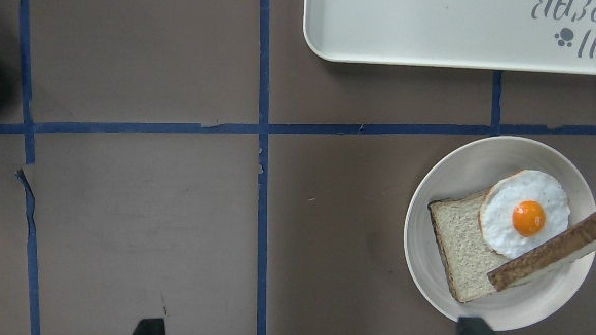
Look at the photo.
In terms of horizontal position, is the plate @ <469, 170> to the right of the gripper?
Yes.
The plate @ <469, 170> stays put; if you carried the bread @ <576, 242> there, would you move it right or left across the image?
Left.
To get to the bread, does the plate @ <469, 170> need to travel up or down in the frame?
Down.
